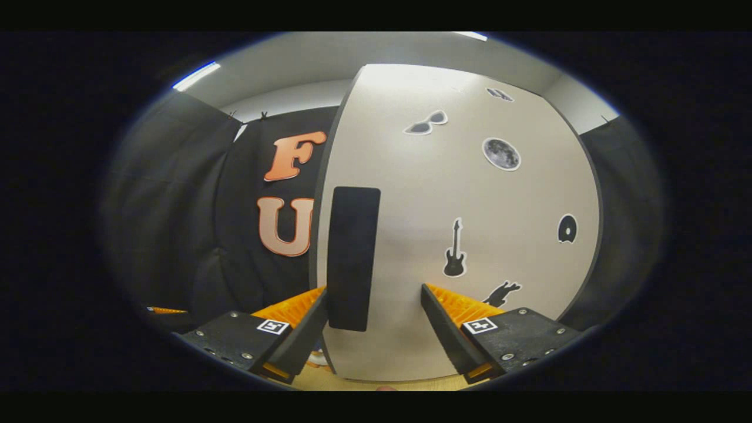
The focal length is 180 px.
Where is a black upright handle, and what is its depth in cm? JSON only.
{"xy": [352, 258], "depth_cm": 12.4}
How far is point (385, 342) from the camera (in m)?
0.153
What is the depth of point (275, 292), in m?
0.500
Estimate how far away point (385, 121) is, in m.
0.159
